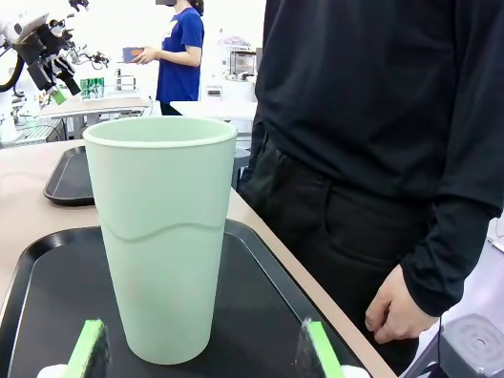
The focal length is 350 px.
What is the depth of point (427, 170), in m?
0.345
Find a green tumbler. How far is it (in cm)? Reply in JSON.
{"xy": [160, 170], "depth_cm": 16.3}
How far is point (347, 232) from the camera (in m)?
0.418
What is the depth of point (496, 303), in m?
1.482
